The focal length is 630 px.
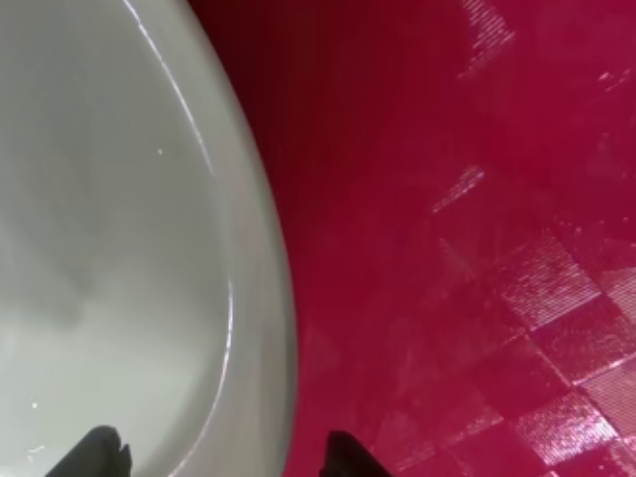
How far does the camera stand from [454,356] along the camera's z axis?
112 mm

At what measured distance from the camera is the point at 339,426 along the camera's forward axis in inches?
4.80

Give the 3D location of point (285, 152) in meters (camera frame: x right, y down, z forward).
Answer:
(-0.006, -0.014, 0.101)

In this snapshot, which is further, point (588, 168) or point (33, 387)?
point (33, 387)

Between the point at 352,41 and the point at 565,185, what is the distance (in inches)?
1.48

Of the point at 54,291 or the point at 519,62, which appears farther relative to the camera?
the point at 54,291

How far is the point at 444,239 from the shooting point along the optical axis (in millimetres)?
104

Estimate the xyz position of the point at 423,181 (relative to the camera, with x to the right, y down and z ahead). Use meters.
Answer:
(0.016, -0.009, 0.100)

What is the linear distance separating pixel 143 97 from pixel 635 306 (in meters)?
0.08

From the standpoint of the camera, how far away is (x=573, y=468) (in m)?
0.12

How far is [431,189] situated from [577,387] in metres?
0.04

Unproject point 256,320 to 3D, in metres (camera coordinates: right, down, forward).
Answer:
(-0.011, 0.014, 0.106)

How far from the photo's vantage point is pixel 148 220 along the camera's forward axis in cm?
10.1

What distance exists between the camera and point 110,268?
0.349 feet

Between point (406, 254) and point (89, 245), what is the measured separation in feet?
0.18

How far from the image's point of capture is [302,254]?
0.353ft

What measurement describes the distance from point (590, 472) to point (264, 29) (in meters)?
0.09

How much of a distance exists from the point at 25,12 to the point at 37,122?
0.02 m

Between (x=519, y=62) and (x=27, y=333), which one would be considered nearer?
(x=519, y=62)

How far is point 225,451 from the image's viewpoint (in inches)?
4.60

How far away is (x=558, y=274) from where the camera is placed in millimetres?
104
